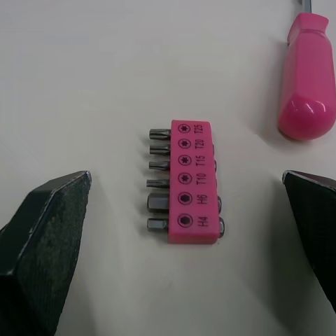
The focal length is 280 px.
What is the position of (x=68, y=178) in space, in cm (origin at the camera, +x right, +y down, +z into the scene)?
(-3.1, 0.3, 8.7)

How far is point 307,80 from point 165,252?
85 millimetres

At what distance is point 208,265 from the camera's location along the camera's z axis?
0.087m

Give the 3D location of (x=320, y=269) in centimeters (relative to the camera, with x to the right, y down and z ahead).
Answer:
(4.2, 2.8, 7.3)

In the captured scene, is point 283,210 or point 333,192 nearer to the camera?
point 333,192

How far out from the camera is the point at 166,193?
3.84 inches

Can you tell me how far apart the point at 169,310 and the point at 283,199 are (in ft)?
0.181

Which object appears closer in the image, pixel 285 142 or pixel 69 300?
pixel 69 300

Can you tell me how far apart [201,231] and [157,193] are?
22 mm

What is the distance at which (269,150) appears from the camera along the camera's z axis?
0.109 meters

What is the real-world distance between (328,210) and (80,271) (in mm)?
75

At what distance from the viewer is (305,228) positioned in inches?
3.22

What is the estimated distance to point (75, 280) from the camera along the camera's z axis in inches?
3.33

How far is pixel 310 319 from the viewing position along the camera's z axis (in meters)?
0.078

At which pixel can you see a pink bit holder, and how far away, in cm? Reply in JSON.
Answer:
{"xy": [193, 184], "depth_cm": 9.2}

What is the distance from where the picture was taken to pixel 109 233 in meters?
0.092

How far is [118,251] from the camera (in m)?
0.089
